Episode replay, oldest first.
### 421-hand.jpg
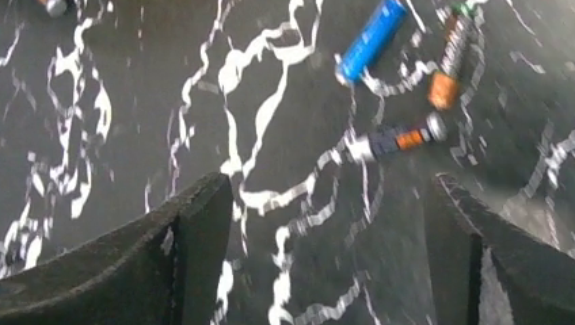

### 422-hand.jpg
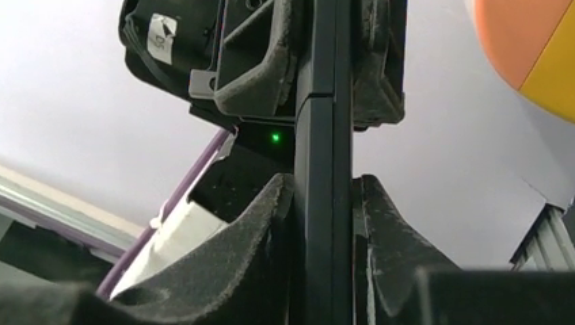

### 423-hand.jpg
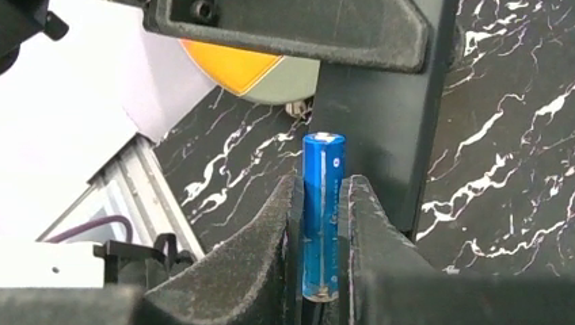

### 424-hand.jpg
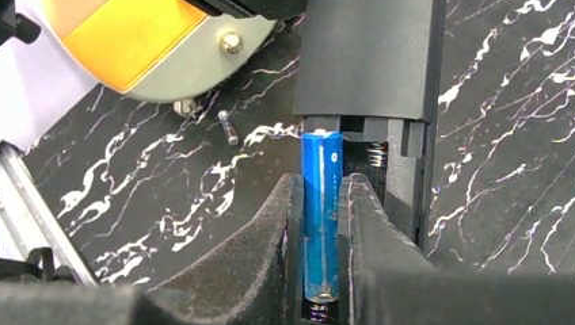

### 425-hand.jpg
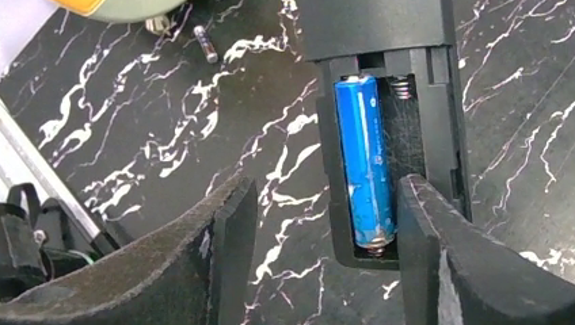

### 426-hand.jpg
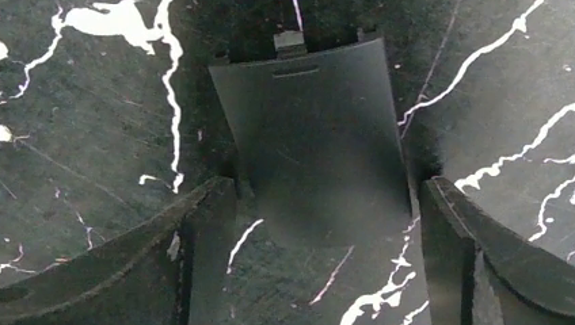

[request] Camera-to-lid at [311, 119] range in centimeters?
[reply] 13.4cm.
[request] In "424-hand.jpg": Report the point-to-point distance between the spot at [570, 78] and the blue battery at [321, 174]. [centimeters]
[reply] I get 42.7cm.
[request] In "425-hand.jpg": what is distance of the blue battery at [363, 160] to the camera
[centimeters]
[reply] Around 13.6cm.
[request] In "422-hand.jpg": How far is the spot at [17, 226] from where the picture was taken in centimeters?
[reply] Somewhere near 94.3cm.
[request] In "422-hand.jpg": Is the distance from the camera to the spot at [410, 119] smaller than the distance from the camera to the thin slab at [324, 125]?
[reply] Nope
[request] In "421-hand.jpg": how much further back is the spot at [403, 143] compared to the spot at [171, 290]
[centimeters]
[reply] About 14.5cm further away.
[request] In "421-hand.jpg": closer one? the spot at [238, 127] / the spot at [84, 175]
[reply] It's the spot at [238, 127].
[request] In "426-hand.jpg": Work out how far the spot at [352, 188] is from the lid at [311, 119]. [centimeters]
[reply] Around 2.3cm.
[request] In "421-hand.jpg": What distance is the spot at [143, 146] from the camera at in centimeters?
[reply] Roughly 33.0cm from the viewpoint.
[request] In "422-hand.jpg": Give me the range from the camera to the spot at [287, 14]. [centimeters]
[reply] Approximately 14.5cm.
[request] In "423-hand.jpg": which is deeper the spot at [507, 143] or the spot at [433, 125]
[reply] The spot at [507, 143] is further.
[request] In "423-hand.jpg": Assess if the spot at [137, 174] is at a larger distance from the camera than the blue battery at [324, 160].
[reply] Yep
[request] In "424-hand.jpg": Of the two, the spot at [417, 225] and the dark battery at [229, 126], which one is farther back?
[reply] The dark battery at [229, 126], by depth.
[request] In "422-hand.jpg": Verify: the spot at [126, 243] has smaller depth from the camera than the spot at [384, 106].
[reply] Nope
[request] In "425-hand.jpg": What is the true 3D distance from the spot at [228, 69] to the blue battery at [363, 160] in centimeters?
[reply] It comes to 43.9cm.
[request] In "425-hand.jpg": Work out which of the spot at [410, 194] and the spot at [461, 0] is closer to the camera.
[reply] The spot at [410, 194].
